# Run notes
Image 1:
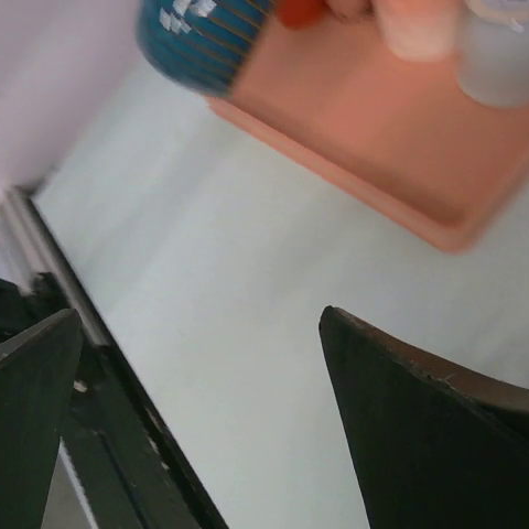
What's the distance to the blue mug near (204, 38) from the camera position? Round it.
Somewhere near 0.22 m.

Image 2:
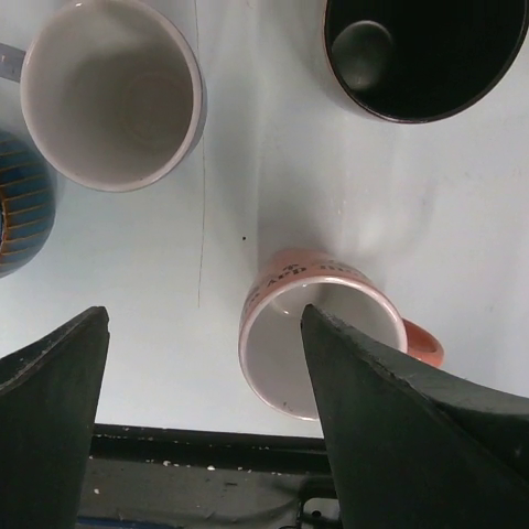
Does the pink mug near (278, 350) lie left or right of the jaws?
Going by the photo, right.

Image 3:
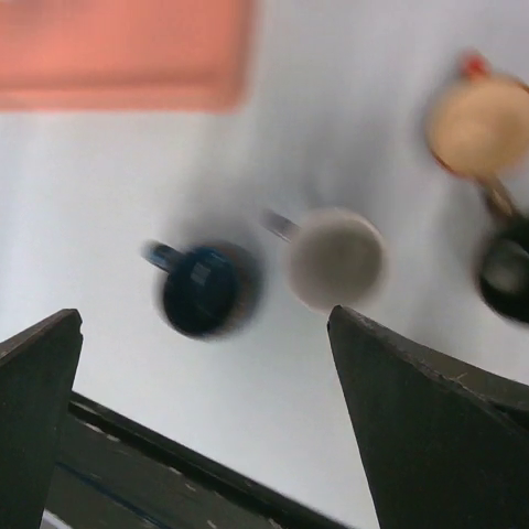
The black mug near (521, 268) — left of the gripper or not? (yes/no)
no

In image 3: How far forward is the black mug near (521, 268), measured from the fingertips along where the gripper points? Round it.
About 0.09 m, forward only.

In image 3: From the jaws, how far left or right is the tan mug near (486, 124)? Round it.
Something like 0.18 m right.

